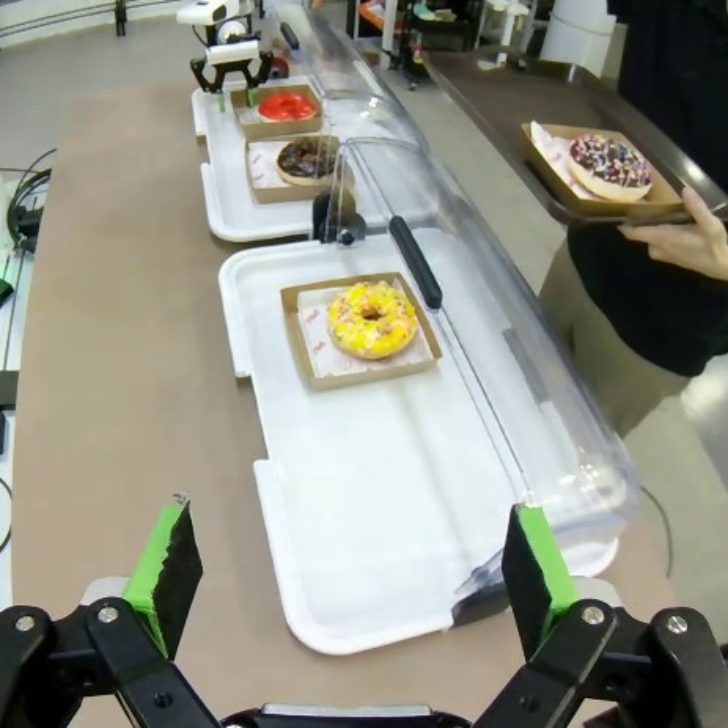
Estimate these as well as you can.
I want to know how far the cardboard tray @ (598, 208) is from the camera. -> It's 44.6 centimeters away.
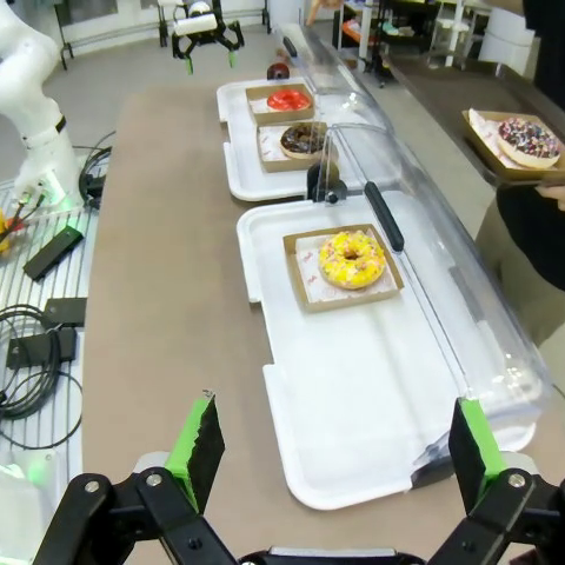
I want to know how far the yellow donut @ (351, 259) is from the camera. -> It's 61.0 centimeters away.
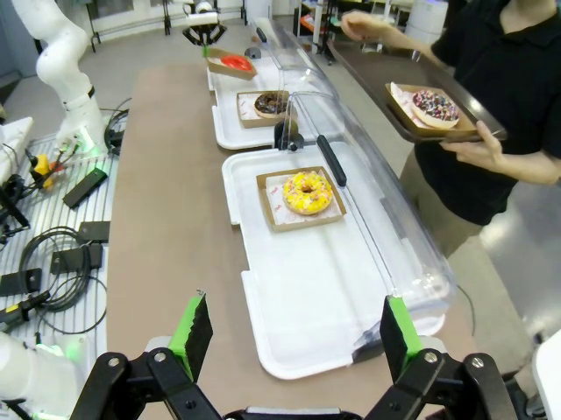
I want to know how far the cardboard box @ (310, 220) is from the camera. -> It's 57.0 centimeters away.
